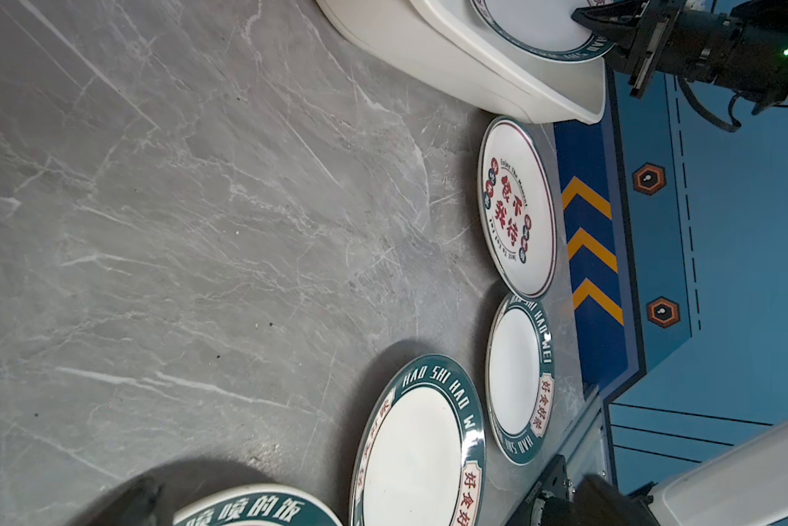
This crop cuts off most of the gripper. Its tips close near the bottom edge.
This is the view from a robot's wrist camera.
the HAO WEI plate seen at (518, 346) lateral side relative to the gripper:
right
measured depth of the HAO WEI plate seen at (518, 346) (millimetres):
503
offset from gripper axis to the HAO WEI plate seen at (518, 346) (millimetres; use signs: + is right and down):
181, 224
